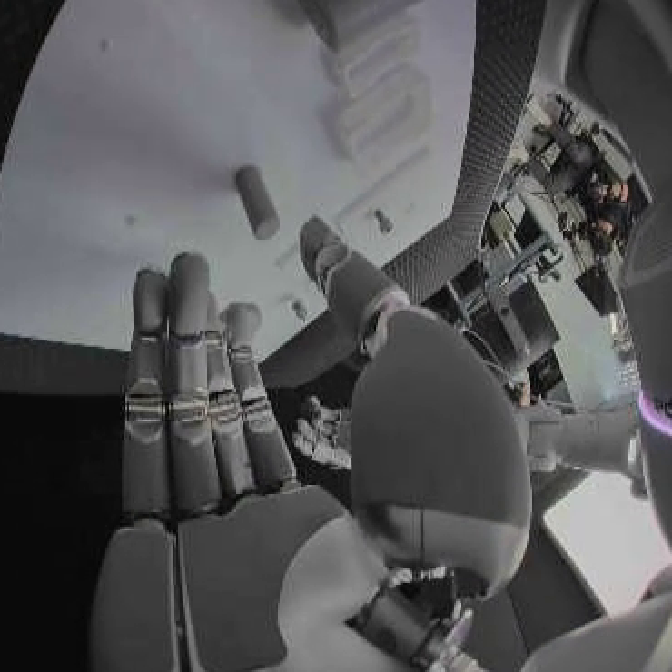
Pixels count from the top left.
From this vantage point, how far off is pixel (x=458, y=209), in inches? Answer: 14.0 in
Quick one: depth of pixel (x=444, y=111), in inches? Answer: 6.8 in
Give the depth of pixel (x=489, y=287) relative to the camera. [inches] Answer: 44.4 in
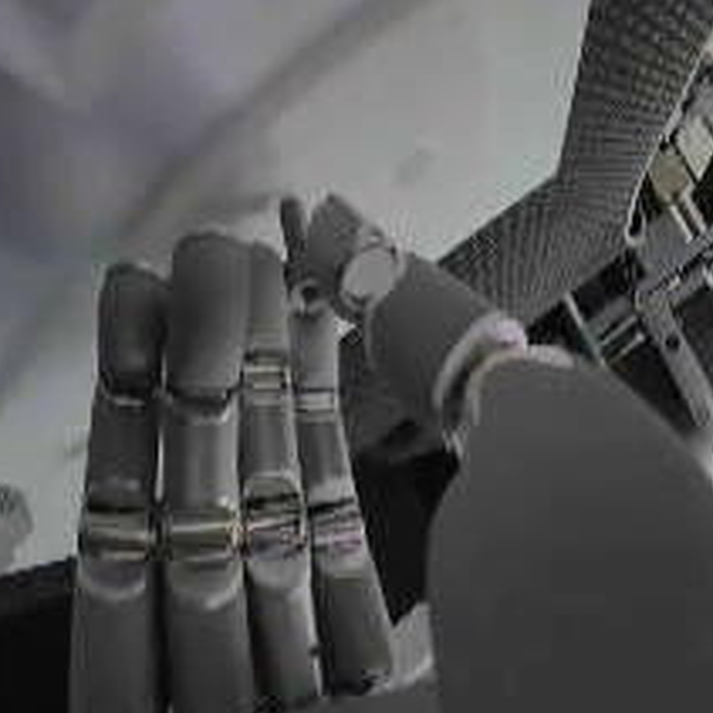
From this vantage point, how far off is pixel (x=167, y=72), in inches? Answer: 3.5 in
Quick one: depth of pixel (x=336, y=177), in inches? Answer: 5.7 in
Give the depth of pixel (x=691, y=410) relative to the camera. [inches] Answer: 37.6 in
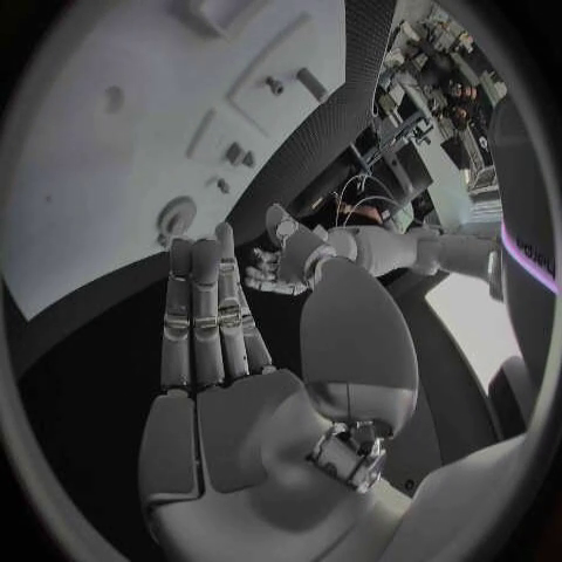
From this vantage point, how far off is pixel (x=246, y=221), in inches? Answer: 19.2 in
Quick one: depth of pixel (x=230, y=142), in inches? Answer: 6.6 in
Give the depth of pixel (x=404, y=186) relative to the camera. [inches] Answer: 32.8 in
